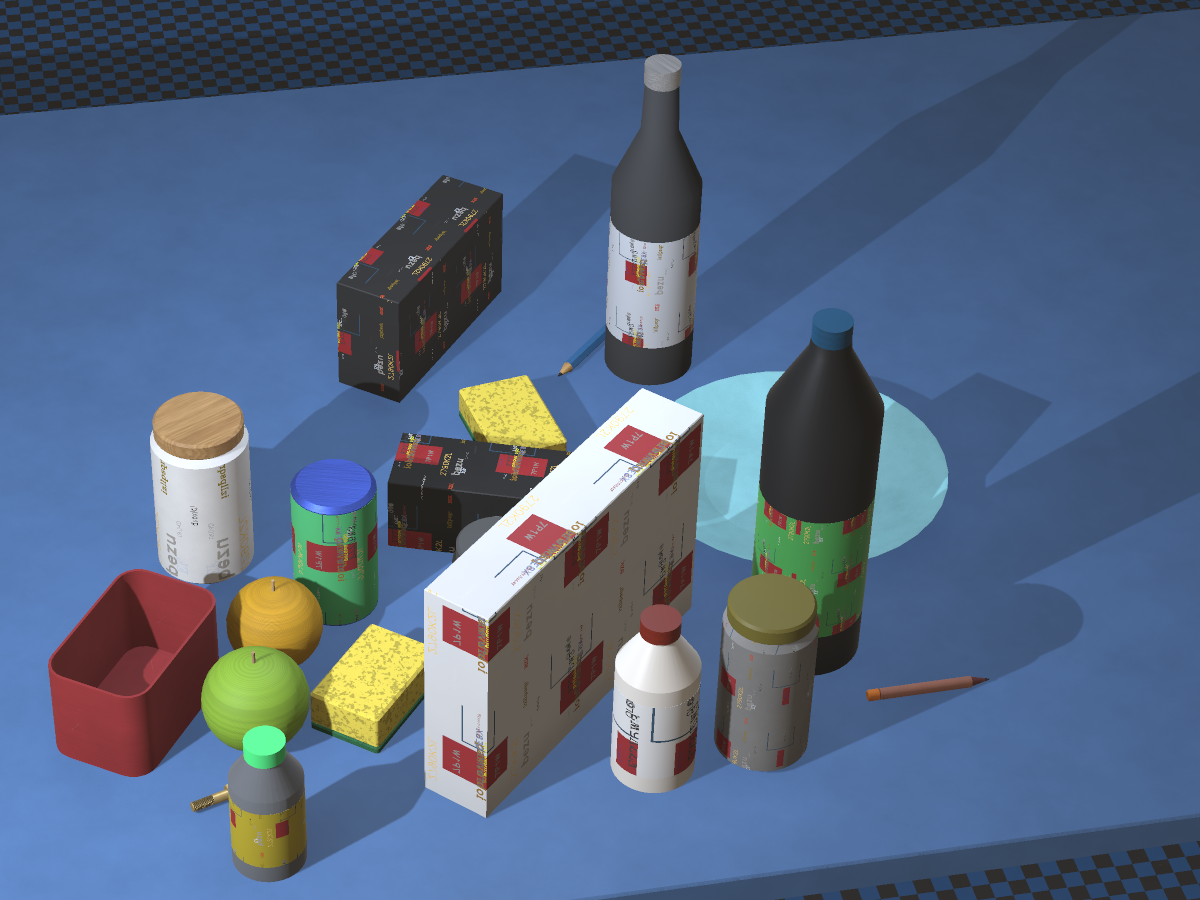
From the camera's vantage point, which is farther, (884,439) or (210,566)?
(884,439)

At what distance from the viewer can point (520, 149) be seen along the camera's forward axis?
303.0 cm

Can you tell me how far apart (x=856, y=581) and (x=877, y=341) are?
42.8 centimetres

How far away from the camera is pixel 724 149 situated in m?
3.04

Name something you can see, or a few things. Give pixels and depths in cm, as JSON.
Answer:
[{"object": "box", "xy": [557, 599], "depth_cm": 230.9}, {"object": "can", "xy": [336, 538], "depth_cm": 244.2}]

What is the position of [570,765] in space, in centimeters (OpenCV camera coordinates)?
(-2.2, 23.6, 239.3)

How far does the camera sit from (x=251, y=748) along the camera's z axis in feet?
7.33

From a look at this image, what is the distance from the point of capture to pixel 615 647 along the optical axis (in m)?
2.43

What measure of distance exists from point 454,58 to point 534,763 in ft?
6.89

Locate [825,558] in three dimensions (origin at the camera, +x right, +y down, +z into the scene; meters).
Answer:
(0.169, 0.081, 2.401)

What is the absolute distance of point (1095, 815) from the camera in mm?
2369

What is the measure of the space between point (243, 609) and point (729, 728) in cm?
38.0

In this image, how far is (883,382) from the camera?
9.080 ft

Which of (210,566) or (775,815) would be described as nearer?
(775,815)

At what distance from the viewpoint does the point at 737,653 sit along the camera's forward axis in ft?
7.62

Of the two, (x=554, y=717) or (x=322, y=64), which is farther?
(x=322, y=64)

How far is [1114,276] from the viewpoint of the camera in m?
2.90

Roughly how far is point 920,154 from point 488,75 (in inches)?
16.97
